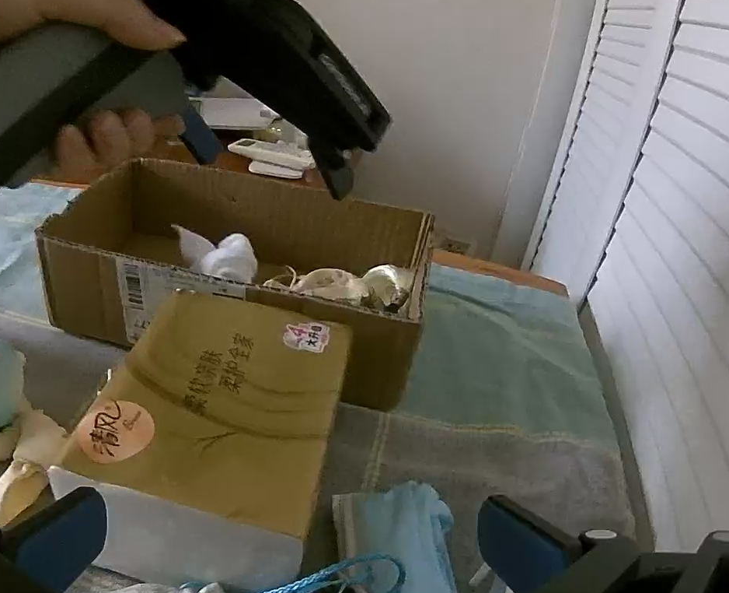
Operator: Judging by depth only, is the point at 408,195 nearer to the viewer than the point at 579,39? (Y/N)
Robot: N
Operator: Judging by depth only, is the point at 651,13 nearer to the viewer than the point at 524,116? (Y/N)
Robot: Y
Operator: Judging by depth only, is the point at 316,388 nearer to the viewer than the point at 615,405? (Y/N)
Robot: Y
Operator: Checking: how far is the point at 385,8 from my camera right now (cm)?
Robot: Around 89 cm
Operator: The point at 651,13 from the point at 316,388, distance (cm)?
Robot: Around 60 cm
